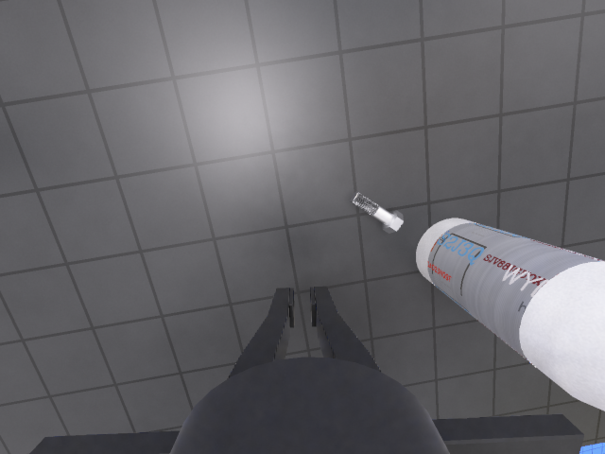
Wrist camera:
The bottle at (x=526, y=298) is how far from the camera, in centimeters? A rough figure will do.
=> 9 centimeters
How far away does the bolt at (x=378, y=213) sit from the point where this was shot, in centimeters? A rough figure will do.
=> 15 centimeters
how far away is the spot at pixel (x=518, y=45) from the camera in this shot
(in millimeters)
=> 145 millimeters
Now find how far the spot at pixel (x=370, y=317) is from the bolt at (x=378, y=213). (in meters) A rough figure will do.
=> 0.08 meters
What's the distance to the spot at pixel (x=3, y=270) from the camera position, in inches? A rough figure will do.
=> 6 inches
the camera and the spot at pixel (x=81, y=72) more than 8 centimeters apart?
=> yep
